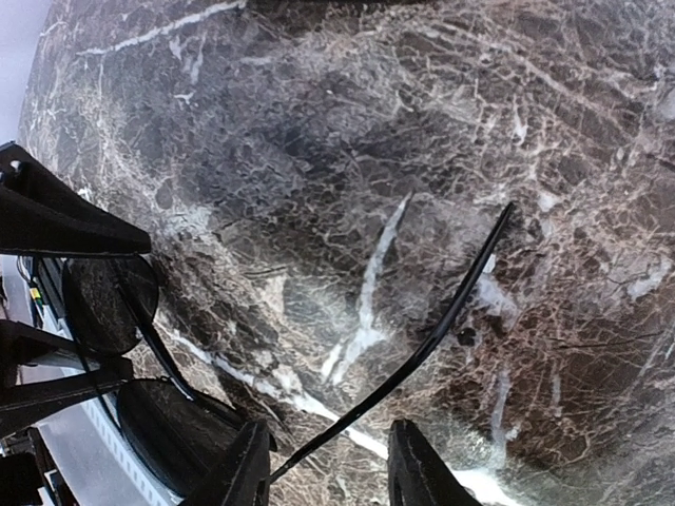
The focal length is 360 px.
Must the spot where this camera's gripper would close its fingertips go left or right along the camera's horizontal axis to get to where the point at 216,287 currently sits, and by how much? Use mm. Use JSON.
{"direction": "left", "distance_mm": 49}

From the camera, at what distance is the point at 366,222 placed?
0.377ft

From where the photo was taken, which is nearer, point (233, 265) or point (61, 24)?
point (233, 265)

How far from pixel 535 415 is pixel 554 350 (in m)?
0.022

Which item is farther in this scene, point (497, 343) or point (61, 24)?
point (61, 24)

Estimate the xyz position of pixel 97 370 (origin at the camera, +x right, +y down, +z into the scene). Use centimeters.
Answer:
(-10.0, 5.1, 13.0)

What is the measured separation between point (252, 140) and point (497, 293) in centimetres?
10.5

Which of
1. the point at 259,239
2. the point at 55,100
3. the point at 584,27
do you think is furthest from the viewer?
the point at 55,100

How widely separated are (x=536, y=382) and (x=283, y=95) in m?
0.131

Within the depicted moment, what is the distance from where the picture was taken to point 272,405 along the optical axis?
144 mm

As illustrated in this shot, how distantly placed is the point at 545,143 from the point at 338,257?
0.075 m

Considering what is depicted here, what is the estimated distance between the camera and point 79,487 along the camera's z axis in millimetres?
379

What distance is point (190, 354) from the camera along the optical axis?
0.562 ft

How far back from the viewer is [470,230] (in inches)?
3.85

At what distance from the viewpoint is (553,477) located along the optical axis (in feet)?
0.281

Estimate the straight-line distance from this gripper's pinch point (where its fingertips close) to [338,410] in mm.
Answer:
34

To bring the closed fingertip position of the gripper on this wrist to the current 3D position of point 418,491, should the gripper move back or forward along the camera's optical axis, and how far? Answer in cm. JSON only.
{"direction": "back", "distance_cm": 2.7}

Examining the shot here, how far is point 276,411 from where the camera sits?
0.469 ft

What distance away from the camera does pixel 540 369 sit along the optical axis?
3.50 inches

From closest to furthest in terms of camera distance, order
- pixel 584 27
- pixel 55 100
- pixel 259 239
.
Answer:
pixel 584 27 < pixel 259 239 < pixel 55 100

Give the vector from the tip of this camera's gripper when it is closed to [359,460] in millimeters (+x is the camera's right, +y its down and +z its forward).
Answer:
(12, 27, 30)

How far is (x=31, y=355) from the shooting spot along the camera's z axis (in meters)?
0.129

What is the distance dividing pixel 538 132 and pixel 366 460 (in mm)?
126

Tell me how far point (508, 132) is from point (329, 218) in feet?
0.210

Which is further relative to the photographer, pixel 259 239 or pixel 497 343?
pixel 259 239

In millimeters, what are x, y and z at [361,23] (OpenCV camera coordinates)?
(12, -80, 108)

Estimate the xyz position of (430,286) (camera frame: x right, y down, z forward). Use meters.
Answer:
(0.031, 0.010, 0.105)
